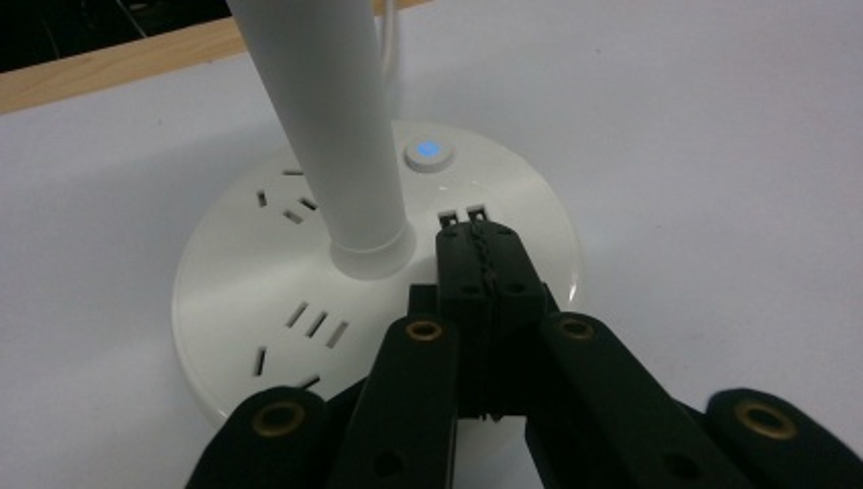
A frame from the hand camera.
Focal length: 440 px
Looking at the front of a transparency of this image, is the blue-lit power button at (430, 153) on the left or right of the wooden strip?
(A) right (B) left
A
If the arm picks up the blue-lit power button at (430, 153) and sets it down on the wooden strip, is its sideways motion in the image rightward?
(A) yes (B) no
B
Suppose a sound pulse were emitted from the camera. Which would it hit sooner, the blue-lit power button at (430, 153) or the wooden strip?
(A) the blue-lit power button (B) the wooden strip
A
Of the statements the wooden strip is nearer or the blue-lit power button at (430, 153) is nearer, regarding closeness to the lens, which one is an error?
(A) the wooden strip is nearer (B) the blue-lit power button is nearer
A
